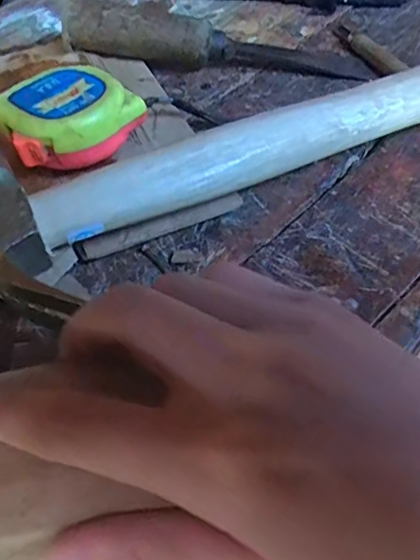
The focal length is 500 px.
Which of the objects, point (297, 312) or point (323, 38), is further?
point (323, 38)

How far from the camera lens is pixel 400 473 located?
12.5 centimetres

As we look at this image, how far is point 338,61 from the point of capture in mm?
378

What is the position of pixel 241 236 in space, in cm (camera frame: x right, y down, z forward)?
(1.7, -2.4, 27.3)

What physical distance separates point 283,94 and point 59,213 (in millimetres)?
202

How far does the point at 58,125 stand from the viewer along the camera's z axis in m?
0.25

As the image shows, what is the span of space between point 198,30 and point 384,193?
17.8 cm

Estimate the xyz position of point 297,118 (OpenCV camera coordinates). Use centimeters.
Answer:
(4.7, -8.6, 26.5)

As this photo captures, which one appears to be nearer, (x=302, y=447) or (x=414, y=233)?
(x=302, y=447)

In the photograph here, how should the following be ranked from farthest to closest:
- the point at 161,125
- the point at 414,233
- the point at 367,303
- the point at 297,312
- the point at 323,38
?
the point at 323,38
the point at 161,125
the point at 414,233
the point at 367,303
the point at 297,312

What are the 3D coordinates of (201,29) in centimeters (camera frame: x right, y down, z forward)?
(-0.6, -17.7, 35.1)

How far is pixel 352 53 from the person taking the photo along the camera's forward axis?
38.3 centimetres

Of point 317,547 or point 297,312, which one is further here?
point 297,312

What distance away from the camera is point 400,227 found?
0.893 ft

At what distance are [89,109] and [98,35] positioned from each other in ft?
0.40

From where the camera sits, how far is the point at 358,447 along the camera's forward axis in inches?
4.92

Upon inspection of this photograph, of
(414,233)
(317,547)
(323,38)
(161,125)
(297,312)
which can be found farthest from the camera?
(323,38)

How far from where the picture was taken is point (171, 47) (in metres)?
0.35

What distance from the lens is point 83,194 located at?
235 millimetres

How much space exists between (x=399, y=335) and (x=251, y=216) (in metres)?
0.10

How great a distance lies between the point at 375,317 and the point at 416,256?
0.05 meters

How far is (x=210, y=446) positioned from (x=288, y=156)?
0.590 feet

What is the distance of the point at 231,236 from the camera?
27.4cm
